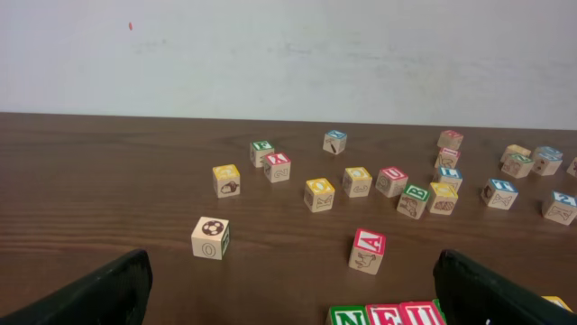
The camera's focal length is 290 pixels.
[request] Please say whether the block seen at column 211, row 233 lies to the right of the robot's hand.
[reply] No.
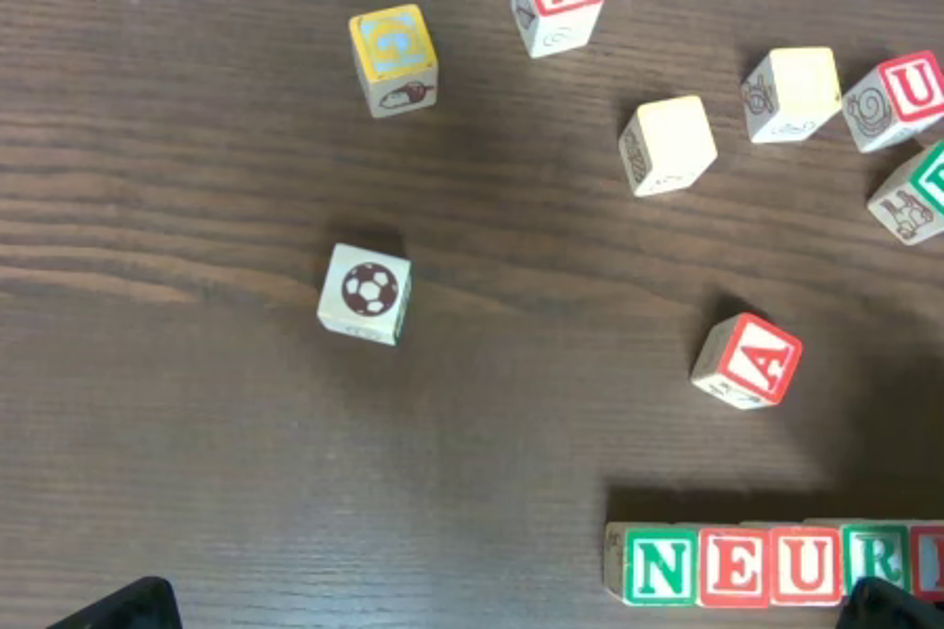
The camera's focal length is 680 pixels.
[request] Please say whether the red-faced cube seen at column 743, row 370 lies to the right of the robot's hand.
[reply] Yes.
